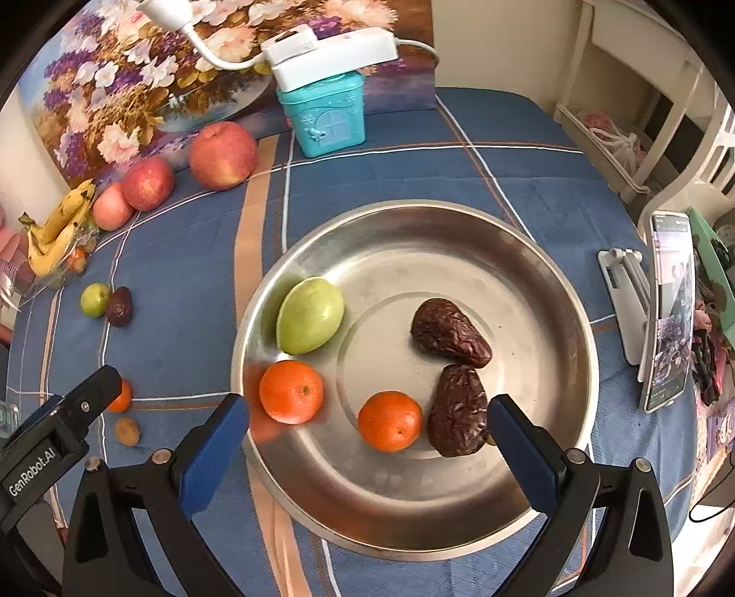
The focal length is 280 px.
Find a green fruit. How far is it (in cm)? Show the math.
Pixel: (310, 313)
Edges: (288, 353), (329, 282)
Span in the image = √((329 - 288)² + (353 - 282)²) = 82 px
Actual span ≈ 5.0 cm
Depth = focal length · actual span / span in the image = 280 · 5.0 / 82 = 17.1 cm
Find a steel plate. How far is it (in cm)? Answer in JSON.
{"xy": [417, 504], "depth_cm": 14.1}
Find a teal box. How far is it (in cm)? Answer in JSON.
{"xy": [325, 113], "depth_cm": 21.1}
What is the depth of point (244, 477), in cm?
15.7
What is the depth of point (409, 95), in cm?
26.3
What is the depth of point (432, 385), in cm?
17.1
